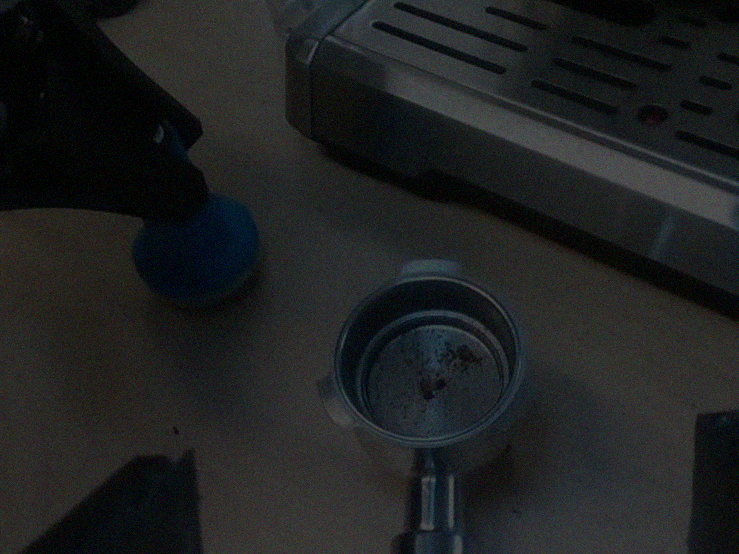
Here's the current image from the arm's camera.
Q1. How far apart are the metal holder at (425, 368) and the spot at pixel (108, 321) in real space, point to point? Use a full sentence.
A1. As the crow flies, the metal holder at (425, 368) to the spot at pixel (108, 321) is 15.8 cm.

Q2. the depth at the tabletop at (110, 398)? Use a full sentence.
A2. In this image, the depth of the tabletop at (110, 398) is roughly 36.5 cm.

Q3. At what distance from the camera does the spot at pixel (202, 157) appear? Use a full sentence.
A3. The scene depth at the spot at pixel (202, 157) is 44.7 cm.

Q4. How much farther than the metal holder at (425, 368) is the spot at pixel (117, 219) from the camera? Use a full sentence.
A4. Relative to the metal holder at (425, 368), the spot at pixel (117, 219) is further back by 13.3 cm.

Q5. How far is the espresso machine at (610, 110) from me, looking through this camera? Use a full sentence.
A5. The depth of the espresso machine at (610, 110) is 34.8 cm.

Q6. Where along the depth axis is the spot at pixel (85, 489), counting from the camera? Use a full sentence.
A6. The image puts the spot at pixel (85, 489) at a depth of 34.1 cm.

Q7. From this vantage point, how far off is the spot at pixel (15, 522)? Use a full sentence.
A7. Measured from the camera, the spot at pixel (15, 522) is 33.7 cm away.

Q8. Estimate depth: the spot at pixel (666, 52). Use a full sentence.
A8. The camera is separated from the spot at pixel (666, 52) by 36.0 cm.

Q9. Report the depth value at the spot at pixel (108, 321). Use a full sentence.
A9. Looking through the camera, the spot at pixel (108, 321) is about 39.1 cm away.

